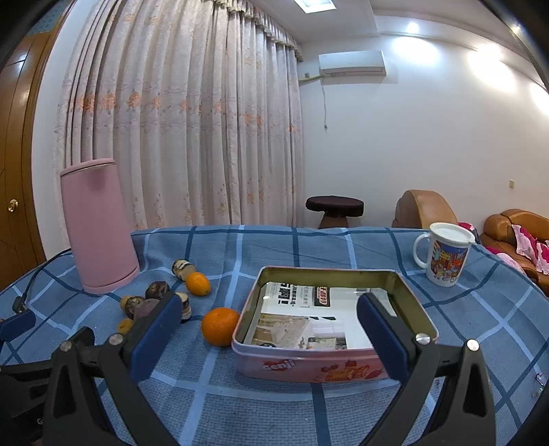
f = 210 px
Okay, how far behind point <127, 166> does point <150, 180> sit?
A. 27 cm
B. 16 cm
B
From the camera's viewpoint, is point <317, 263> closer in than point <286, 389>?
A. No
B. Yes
A
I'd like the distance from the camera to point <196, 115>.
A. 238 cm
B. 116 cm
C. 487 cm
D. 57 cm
B
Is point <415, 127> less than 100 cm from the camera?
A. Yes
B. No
B
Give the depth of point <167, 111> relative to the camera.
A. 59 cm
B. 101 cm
B
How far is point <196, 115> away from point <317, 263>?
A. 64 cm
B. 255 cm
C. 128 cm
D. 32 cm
C
